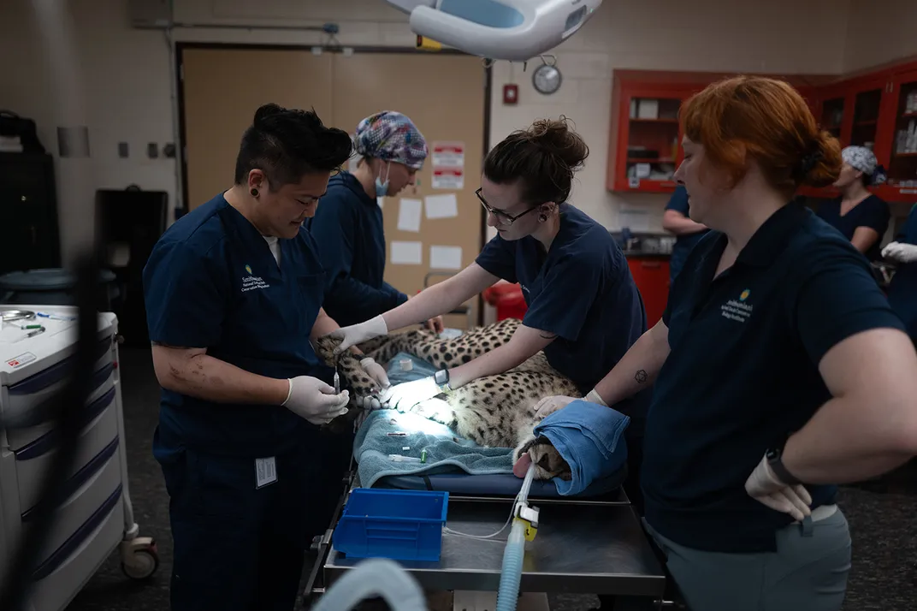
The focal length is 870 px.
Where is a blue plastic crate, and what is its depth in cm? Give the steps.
Pixel: (393, 524)
Edges: (334, 529), (445, 520)
Size in the image = sqrt((445 - 334)^2 + (529 - 520)^2) = 111 px
Actual size: about 20.8 cm
Distance = focal length * actual size / size in the image = 870 * 20.8 / 111 = 163.0 cm
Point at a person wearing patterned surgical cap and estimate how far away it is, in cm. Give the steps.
Pixel: (363, 216)
Edges: (343, 325), (389, 110)
Size in the image = sqrt((389 - 343)^2 + (325 - 110)^2) = 220 px
Actual size: about 66.6 cm
Distance = focal length * actual size / size in the image = 870 * 66.6 / 220 = 263.4 cm
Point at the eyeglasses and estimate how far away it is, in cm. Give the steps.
Pixel: (500, 213)
Edges: (474, 193), (520, 217)
Size in the image = sqrt((520 - 474)^2 + (217 - 193)^2) = 52 px
Actual size: about 12.3 cm
Distance = focal length * actual size / size in the image = 870 * 12.3 / 52 = 205.8 cm
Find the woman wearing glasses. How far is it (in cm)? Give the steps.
Pixel: (544, 270)
Edges: (406, 408), (588, 150)
Size in the image = sqrt((588 - 406)^2 + (408 - 150)^2) = 316 px
Actual size: about 75.1 cm
Distance = focal length * actual size / size in the image = 870 * 75.1 / 316 = 206.8 cm
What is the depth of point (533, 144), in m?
2.008
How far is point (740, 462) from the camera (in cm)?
149.1
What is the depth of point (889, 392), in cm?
125.5
